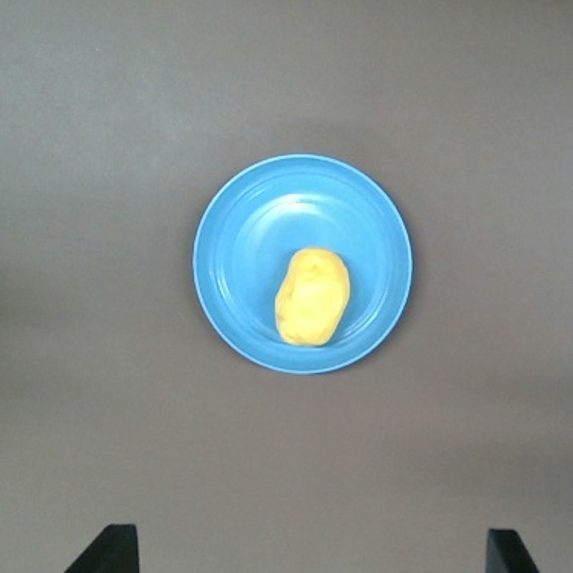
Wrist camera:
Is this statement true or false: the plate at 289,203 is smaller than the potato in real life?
false

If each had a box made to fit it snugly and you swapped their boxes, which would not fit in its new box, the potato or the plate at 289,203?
the plate

